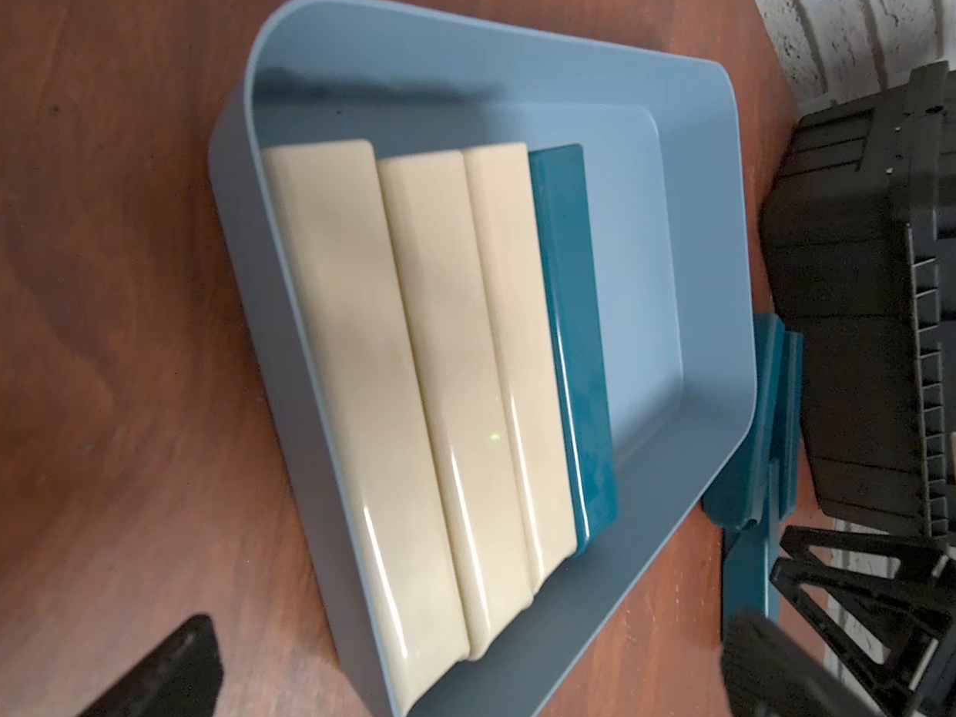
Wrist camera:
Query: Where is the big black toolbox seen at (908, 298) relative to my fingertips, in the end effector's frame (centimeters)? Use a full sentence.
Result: In the end effector's own frame, reaching the big black toolbox seen at (908, 298) takes a move of 32.0 cm to the right, 6.8 cm down and 29.1 cm forward.
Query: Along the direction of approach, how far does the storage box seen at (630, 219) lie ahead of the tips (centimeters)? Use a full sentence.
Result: The approach-axis offset between the TCP and the storage box seen at (630, 219) is 21.0 cm.
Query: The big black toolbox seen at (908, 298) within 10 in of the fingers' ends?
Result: No.
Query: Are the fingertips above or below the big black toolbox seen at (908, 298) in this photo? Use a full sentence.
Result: The fingertips appear below the big black toolbox seen at (908, 298) in the photo.
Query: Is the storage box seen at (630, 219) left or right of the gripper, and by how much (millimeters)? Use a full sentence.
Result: The left/right gap between the gripper fingers and the storage box seen at (630, 219) measures 80 mm to the right.
